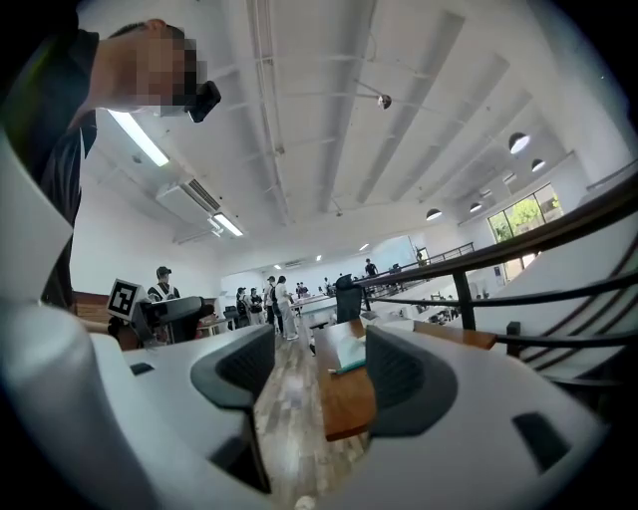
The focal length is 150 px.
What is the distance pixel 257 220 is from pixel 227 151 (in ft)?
8.059

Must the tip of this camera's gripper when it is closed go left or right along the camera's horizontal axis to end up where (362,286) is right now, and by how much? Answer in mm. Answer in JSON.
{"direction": "right", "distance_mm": 537}

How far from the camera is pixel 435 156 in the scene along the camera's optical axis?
309.1cm

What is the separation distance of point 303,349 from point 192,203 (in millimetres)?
3296

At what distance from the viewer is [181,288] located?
2912 millimetres

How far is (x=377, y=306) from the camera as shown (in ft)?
15.308

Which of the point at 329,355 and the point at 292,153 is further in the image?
the point at 292,153

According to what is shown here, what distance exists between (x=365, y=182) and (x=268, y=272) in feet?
14.337

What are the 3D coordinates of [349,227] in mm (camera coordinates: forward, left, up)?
(5039, -1067, 843)

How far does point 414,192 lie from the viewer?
4.665m

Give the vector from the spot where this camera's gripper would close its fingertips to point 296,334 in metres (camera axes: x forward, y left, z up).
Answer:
(3.343, 0.532, -1.994)

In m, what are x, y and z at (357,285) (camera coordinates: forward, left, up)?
(1.632, -0.439, -0.373)

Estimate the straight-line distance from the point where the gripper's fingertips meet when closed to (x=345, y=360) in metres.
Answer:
0.571

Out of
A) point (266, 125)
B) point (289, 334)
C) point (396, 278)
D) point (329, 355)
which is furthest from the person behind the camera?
point (289, 334)

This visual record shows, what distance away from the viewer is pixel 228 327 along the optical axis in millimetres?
4014

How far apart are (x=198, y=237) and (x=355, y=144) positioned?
4.382 metres

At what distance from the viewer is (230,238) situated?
4.764 m

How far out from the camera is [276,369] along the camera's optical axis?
192.1cm

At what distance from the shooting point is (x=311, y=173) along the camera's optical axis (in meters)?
3.307

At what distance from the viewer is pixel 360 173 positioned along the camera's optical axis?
149.87 inches

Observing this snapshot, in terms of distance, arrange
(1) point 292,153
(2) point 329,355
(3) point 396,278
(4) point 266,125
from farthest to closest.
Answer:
(1) point 292,153
(4) point 266,125
(3) point 396,278
(2) point 329,355

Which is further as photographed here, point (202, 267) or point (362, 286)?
point (202, 267)

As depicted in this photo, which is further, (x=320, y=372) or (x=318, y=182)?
(x=318, y=182)

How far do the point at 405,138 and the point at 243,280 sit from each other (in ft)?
20.887

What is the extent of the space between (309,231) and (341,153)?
2.721 m

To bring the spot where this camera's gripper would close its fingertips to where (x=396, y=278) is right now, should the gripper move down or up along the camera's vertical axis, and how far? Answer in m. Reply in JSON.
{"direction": "down", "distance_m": 0.152}

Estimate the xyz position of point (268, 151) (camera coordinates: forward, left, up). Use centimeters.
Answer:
(220.9, 84.1, 170.7)
